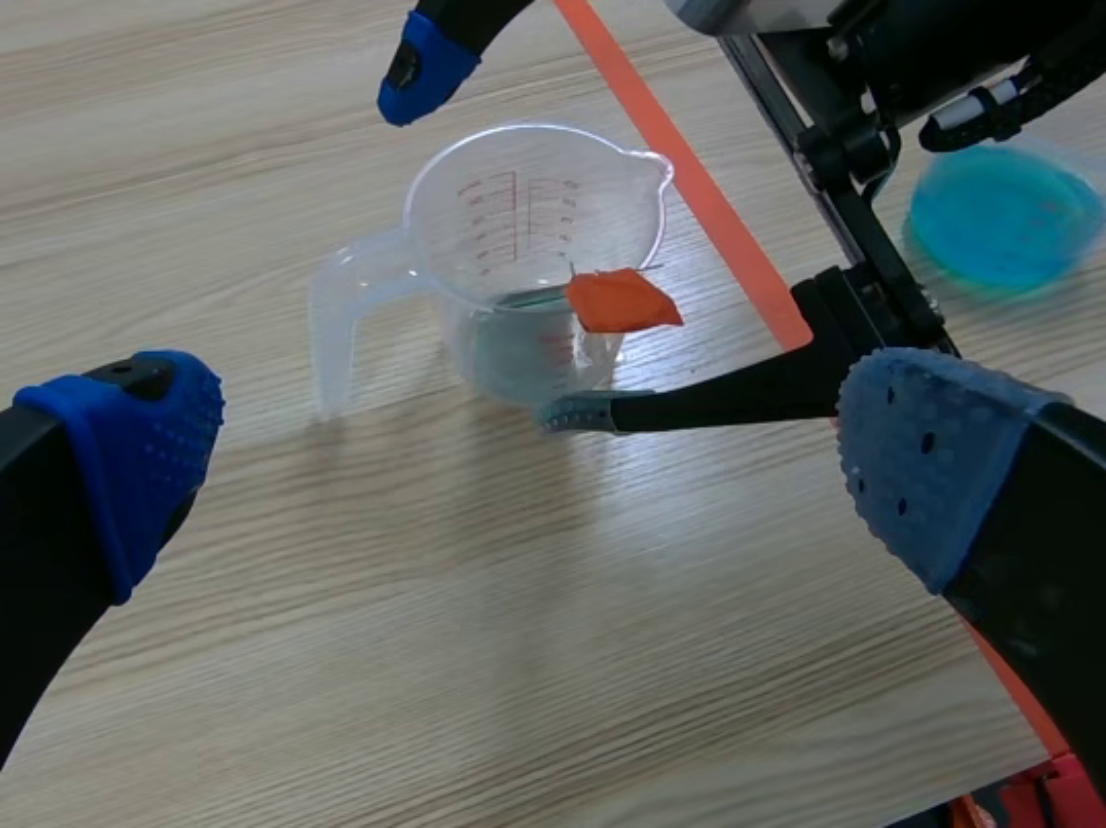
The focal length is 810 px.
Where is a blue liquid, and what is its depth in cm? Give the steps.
Pixel: (1006, 220)
Edges: (985, 282), (1028, 153)
Apparent size = √((1028 - 985)² + (282 - 153)²) = 136 px
Physical size ≈ 5.9 cm
Distance = focal length · physical size / apparent size = 810 · 5.9 / 136 = 35.1 cm
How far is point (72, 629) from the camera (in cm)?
8.8
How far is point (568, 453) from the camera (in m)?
0.336
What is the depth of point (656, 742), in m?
0.275
